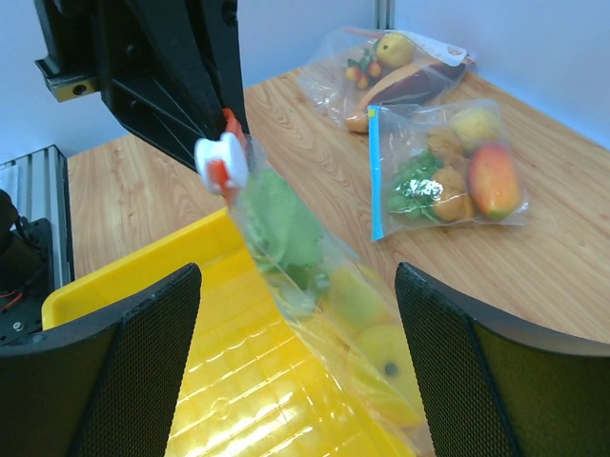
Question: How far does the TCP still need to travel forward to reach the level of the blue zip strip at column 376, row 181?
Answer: ~10.7 inches

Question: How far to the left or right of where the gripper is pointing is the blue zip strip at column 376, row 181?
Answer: Right 3.9 inches

